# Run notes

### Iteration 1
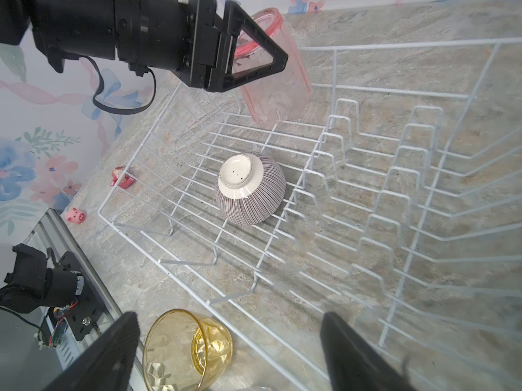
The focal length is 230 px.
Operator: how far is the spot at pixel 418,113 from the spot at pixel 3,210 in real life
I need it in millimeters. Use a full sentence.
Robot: The vector from the spot at pixel 3,210 to the spot at pixel 418,113 has a length of 903mm.
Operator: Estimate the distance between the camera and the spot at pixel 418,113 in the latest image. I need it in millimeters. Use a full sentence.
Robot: The range from the camera to the spot at pixel 418,113 in the latest image is 357mm.

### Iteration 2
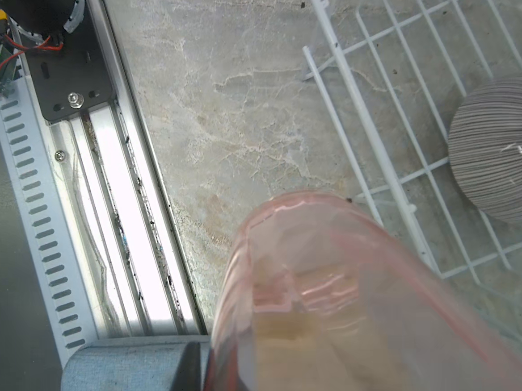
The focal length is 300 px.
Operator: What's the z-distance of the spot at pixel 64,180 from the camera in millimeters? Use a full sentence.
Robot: Seen from the camera, the spot at pixel 64,180 lies at a depth of 252mm.
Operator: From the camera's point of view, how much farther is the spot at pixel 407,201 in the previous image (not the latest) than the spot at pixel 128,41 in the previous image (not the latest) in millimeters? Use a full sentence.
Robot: Relative to the camera, the spot at pixel 407,201 in the previous image (not the latest) is deeper than the spot at pixel 128,41 in the previous image (not the latest) by 143mm.
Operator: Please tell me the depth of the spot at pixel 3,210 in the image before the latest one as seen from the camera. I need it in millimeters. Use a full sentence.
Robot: The z-distance from the camera to the spot at pixel 3,210 in the image before the latest one is 489mm.
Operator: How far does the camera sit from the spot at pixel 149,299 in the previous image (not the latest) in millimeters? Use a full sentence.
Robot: The camera sees the spot at pixel 149,299 in the previous image (not the latest) at a depth of 362mm.
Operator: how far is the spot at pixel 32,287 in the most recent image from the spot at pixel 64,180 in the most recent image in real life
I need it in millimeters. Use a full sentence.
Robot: Measured point to point, the spot at pixel 64,180 in the most recent image and the spot at pixel 32,287 in the most recent image are 98mm apart.
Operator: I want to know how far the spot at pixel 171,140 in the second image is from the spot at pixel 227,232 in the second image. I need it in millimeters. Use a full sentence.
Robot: The distance of the spot at pixel 171,140 in the second image from the spot at pixel 227,232 in the second image is about 95mm.
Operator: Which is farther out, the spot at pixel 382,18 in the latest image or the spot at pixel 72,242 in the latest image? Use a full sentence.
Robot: As for the spot at pixel 382,18 in the latest image and the spot at pixel 72,242 in the latest image, the farther away is the spot at pixel 382,18 in the latest image.
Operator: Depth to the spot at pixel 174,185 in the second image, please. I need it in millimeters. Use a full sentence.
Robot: The spot at pixel 174,185 in the second image lies at roughly 267mm from the camera.
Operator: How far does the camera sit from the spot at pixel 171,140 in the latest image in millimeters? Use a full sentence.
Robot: In camera coordinates, the spot at pixel 171,140 in the latest image has a depth of 267mm.
